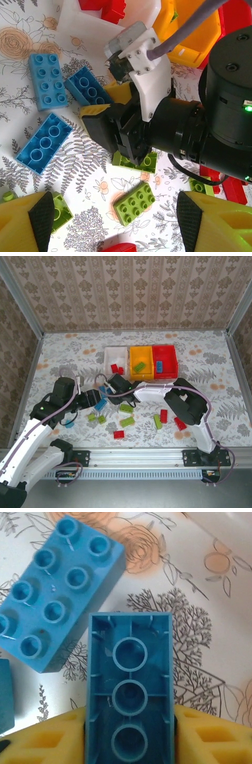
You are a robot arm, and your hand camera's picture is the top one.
From the camera, how far is point (38, 219)? Tell me briefly. It's about 7.5 cm away.
The blue brick @ (87, 88) closer than point (233, 117)? No
Find the depth of point (107, 144). Tell me briefly. Roughly 23.4 cm from the viewpoint.
how far point (107, 144) from the blue brick @ (87, 88)
Tell me briefly. I'd say 8.2 cm.
Estimate how far from the lens point (171, 175) is. Tell me briefly. Its depth is about 35.2 cm.
